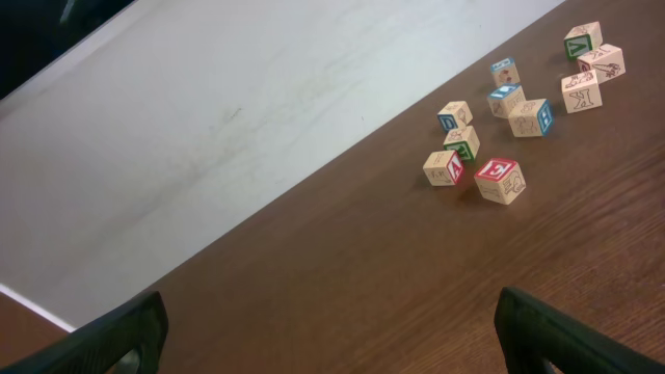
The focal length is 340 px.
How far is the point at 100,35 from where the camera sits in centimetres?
48.9

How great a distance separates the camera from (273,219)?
1.913 feet

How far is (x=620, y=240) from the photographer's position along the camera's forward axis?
240mm

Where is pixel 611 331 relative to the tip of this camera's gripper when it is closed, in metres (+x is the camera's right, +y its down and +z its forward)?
(0.170, 0.054, 0.108)

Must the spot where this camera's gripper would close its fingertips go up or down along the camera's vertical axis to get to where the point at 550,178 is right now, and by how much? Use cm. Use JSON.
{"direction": "up", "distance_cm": 4.3}

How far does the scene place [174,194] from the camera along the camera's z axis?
60.1cm

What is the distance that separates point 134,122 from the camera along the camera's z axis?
0.542 m

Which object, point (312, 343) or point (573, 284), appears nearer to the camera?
point (573, 284)

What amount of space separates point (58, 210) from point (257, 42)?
17.43 inches

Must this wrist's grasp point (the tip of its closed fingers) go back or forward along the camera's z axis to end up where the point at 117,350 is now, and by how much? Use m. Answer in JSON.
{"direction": "back", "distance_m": 0.021}

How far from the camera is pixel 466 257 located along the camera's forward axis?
11.97 inches

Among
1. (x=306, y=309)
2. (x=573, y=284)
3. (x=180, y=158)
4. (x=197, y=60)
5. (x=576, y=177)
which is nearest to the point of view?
(x=573, y=284)

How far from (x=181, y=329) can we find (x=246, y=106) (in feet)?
1.177

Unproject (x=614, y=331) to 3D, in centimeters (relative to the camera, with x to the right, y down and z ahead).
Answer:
(17.0, 8.7, 20.2)

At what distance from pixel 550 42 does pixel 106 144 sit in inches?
28.71

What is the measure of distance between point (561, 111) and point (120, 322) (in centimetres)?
45.0

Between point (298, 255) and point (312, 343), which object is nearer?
point (312, 343)

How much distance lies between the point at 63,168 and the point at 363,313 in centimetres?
54.3

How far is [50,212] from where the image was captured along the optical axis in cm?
56.9

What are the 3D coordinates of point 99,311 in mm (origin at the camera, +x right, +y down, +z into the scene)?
(-464, 245, 661)

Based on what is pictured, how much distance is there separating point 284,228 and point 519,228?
1.126 ft

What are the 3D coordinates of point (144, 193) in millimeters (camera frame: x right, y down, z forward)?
(-332, 11, 591)

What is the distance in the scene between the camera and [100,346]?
69mm

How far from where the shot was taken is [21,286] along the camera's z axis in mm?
608

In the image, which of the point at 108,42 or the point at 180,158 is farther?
the point at 180,158

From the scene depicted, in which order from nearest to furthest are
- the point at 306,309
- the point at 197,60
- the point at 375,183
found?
1. the point at 306,309
2. the point at 375,183
3. the point at 197,60

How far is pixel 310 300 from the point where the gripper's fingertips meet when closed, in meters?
0.294
